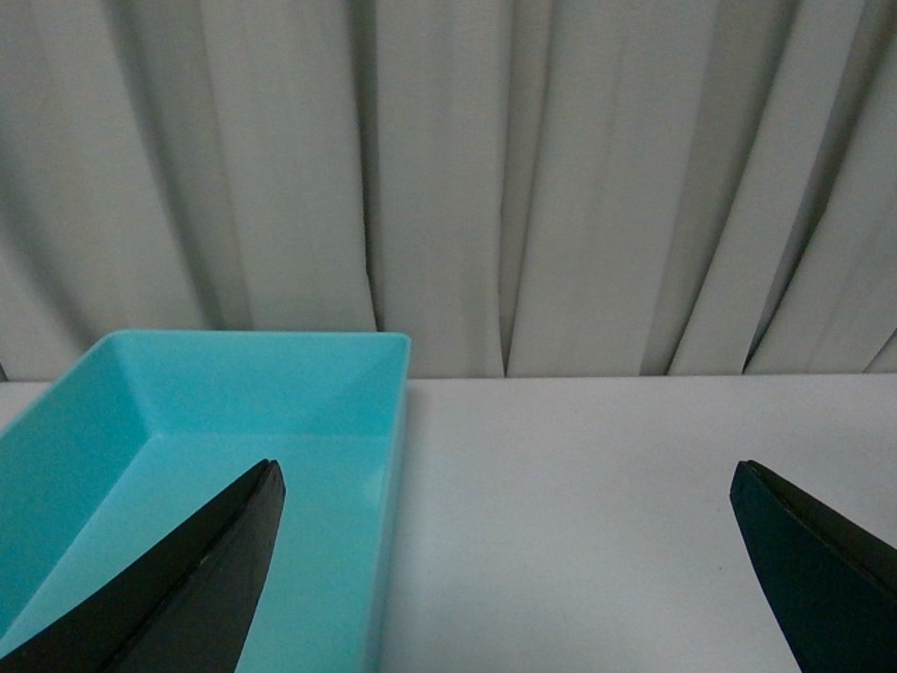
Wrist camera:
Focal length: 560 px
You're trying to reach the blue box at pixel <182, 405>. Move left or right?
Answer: left
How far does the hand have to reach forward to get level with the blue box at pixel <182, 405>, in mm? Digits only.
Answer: 304
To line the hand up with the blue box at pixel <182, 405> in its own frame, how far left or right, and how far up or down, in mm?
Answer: left 232, down 210
